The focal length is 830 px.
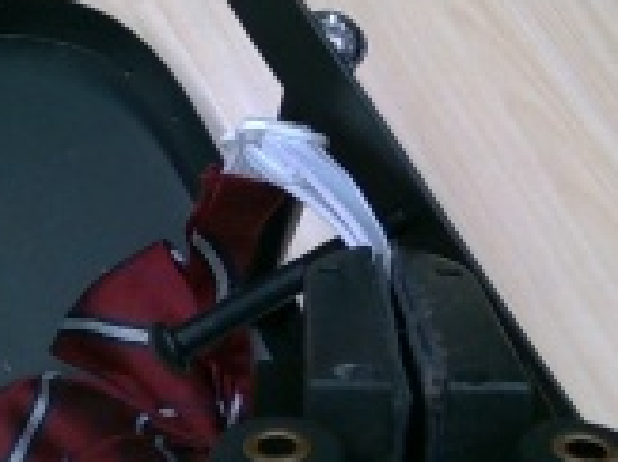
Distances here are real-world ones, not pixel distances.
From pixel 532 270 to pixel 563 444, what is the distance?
0.271 metres

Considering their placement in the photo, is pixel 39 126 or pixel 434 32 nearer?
pixel 39 126

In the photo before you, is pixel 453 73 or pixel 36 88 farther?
pixel 453 73

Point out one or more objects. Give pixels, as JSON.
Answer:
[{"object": "short peg", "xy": [244, 312]}, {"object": "bow tie", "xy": [104, 407]}]

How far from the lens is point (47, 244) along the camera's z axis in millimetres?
301

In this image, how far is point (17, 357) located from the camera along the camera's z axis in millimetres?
284

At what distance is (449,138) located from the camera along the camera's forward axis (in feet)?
1.146

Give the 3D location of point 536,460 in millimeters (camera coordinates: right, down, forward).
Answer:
(19, 19, 68)

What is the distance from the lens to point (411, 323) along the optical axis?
89 millimetres

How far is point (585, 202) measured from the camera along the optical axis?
349 mm

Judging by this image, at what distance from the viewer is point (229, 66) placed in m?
0.344

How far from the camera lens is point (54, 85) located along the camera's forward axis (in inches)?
12.79

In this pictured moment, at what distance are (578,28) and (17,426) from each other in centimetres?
29.4

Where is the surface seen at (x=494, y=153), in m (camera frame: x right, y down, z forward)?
(0.078, -0.033, 0.351)

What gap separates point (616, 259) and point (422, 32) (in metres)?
0.128

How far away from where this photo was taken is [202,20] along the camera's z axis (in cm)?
35.0

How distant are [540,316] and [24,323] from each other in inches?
7.69

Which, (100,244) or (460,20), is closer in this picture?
(100,244)
